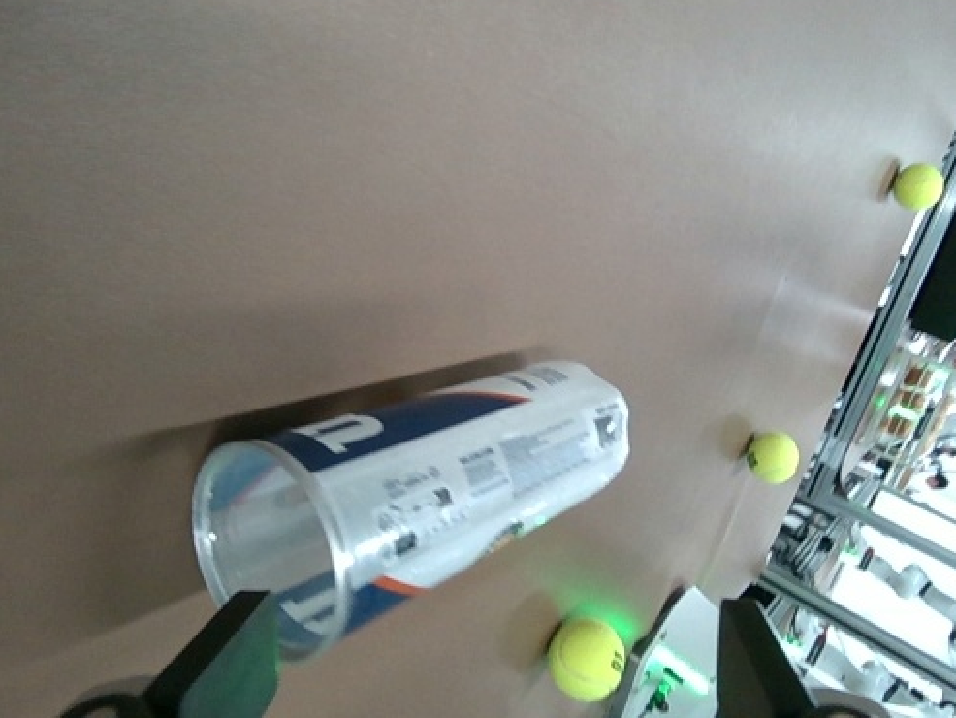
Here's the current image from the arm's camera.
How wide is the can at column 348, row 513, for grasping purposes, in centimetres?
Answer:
6.9
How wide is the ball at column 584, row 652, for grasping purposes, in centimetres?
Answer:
6.9
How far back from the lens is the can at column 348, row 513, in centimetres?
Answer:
24.8
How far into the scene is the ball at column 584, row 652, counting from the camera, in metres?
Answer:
0.638
